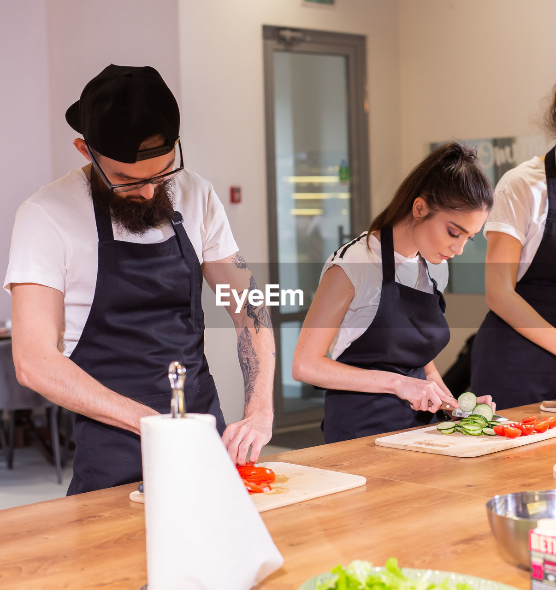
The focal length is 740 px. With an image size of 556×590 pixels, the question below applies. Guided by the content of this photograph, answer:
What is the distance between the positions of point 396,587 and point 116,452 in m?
1.00

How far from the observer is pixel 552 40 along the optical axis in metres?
4.68

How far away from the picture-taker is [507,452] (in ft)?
5.51

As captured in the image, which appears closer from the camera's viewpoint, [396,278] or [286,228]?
[396,278]

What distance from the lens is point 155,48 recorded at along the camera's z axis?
485 cm

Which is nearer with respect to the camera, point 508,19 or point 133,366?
point 133,366

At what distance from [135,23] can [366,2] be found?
1769mm

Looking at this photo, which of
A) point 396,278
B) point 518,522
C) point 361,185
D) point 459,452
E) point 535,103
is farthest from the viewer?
point 361,185

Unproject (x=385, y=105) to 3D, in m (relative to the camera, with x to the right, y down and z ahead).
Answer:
(0.83, -1.46, 5.73)

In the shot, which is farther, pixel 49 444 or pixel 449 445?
pixel 49 444

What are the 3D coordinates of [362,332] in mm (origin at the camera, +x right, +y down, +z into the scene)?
(240, 107, 2121)

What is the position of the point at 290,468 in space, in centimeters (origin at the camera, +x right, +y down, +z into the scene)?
(3, 36, 153)

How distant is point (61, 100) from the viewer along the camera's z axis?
6188 mm

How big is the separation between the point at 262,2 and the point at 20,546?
4538mm

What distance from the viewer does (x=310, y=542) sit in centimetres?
112

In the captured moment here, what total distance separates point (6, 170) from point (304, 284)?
275 centimetres

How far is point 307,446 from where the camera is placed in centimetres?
515

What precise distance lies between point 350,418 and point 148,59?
3.53 m

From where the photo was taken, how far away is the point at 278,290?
5.36m

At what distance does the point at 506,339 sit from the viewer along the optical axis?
253cm

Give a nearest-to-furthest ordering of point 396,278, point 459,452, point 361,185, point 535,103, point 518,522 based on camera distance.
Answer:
1. point 518,522
2. point 459,452
3. point 396,278
4. point 535,103
5. point 361,185

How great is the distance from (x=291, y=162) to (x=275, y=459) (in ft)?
13.0

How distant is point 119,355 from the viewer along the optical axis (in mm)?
1711
